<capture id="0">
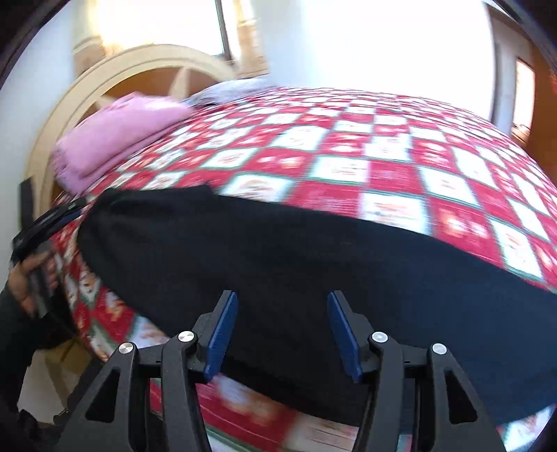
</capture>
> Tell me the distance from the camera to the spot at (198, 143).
46.2 cm
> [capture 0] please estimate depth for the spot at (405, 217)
19.8 cm
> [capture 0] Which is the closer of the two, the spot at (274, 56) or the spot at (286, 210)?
The spot at (286, 210)
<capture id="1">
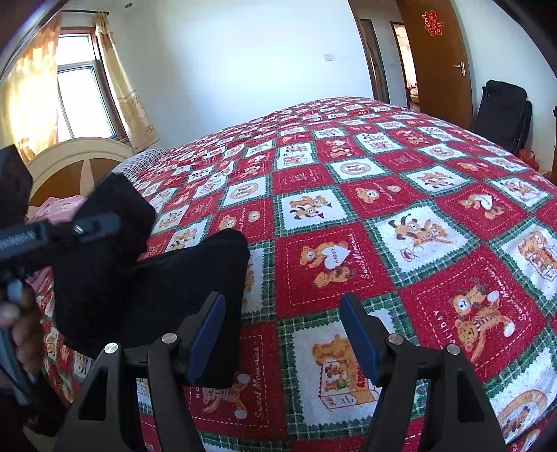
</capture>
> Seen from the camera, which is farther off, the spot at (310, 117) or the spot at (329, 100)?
The spot at (329, 100)
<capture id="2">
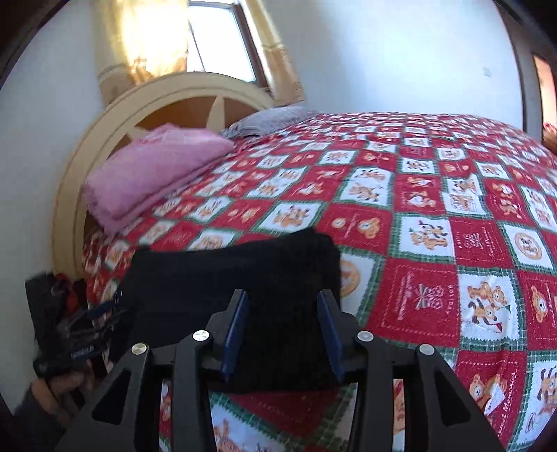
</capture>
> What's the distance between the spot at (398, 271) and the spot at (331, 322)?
14.1 cm
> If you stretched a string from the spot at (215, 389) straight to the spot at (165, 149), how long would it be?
69.4 cm
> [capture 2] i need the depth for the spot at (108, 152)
67.1 cm
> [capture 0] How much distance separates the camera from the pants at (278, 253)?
17.4 cm
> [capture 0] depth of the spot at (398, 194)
22.9 cm
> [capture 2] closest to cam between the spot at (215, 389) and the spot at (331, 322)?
The spot at (331, 322)
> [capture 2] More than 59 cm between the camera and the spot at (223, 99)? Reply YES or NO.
YES
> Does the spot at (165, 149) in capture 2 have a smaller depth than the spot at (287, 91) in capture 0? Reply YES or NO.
YES
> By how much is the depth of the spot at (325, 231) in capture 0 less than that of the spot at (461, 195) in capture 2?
7.1 cm
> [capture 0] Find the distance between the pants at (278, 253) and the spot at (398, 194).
16.8 cm
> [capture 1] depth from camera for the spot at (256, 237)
24.5 cm
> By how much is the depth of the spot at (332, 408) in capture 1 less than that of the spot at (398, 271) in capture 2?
9.0 cm
